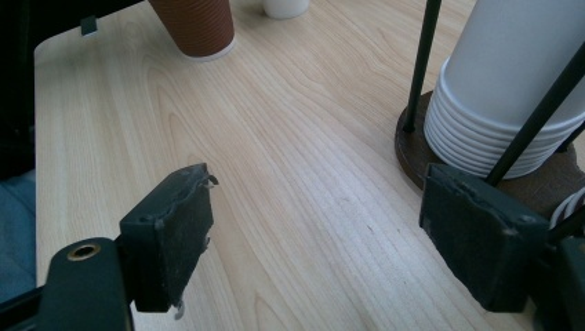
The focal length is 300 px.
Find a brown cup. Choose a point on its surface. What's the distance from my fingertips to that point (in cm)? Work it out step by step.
Where the fingertips would meet: at (315, 188), depth ~ 11.2 cm
Brown cup: at (197, 22), depth ~ 28.5 cm
Ahead = object depth - fingertip depth = 28.5 - 11.2 = 17.3 cm
Right of the fingertips ~ -9.8 cm
Down from the fingertips ~ -14.6 cm
Distance = sqrt(ahead**2 + right**2 + down**2) = sqrt(17.3**2 + (-9.8)**2 + (-14.6)**2) = 24.7 cm
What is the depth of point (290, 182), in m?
0.216
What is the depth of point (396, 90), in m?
0.254
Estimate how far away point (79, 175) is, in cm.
25.1
